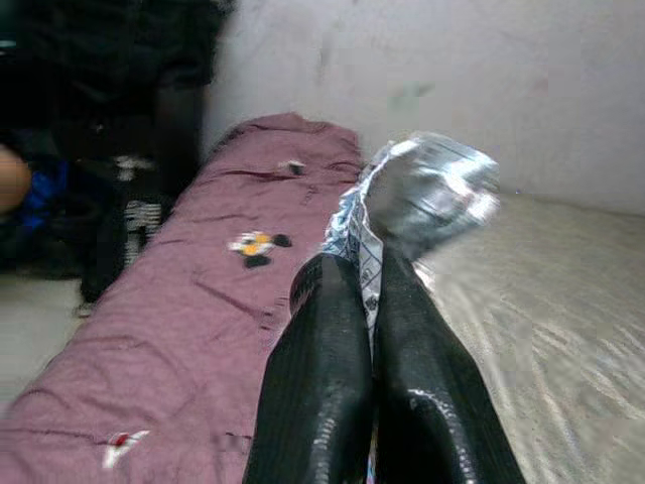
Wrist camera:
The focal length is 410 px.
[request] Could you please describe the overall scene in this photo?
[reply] A black gripper reaches out over a purplish cloth with a few small printed or stitched designs, and a shiny silver item is at its tips. To the right is a pale, brownish surface, with a plain light wall behind. The left side is dark and cluttered, with a patch of blue visible.
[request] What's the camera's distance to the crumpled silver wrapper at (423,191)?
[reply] 106mm.
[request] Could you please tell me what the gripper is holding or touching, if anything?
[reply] The gripper appears to be holding a crumpled, shiny silver wrapper.
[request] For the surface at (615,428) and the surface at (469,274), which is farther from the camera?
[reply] The surface at (469,274).
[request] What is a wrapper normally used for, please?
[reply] Covering or packaging items
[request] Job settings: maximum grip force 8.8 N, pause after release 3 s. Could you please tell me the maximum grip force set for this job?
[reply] The maximum grip force is set to 8.8 N.
